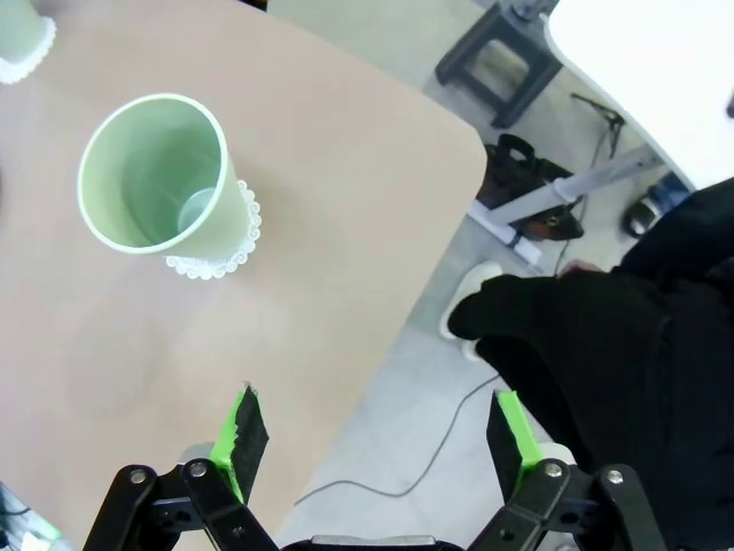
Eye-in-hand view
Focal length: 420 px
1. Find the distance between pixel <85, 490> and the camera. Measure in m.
roughly 0.313 meters
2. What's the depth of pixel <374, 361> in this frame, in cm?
roughly 35.8 centimeters
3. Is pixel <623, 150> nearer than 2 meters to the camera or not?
yes
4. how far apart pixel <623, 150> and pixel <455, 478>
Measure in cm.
roughly 134.8 centimeters
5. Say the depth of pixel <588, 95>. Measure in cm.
roughly 134.0 centimeters
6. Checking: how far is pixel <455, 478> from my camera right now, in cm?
roughly 123.9 centimeters
